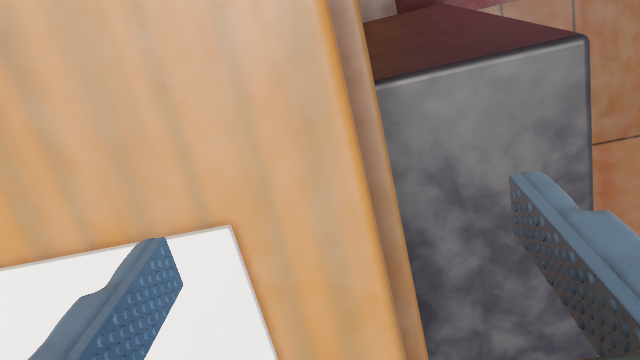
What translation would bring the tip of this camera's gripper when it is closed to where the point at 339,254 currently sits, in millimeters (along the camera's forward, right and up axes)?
(205, 10, -39)

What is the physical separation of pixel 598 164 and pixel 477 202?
31.95 inches

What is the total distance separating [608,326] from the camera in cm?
8.9

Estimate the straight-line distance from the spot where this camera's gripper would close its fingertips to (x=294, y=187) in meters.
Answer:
0.187

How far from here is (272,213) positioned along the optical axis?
0.346 metres

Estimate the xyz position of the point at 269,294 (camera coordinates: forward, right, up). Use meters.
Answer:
(0.375, -0.041, -0.092)

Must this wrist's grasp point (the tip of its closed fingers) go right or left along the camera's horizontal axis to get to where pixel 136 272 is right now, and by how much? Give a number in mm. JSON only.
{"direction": "left", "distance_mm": 58}

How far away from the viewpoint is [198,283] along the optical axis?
365 mm

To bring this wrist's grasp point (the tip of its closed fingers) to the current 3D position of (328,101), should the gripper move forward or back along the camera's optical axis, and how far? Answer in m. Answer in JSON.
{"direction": "forward", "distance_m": 0.159}

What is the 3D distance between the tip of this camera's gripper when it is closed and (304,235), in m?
0.202

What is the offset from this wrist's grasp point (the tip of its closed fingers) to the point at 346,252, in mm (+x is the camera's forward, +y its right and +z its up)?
(204, 15, -38)

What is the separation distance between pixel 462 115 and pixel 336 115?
0.149 m

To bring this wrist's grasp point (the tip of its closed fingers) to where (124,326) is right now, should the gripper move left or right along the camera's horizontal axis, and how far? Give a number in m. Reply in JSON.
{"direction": "left", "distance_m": 0.056}

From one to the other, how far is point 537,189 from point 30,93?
329 mm

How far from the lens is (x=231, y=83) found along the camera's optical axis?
0.310 m

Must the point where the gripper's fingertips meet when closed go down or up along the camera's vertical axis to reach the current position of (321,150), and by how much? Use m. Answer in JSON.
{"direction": "up", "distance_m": 0.038}

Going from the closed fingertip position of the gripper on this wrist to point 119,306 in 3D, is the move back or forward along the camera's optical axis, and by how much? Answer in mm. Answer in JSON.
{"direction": "back", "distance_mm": 29}

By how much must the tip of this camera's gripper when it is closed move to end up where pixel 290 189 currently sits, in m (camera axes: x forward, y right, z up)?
(0.186, -0.026, 0.011)

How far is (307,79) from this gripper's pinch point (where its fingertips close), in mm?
176

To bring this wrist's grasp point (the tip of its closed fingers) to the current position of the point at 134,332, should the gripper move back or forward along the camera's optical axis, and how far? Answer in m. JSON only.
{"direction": "back", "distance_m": 0.025}
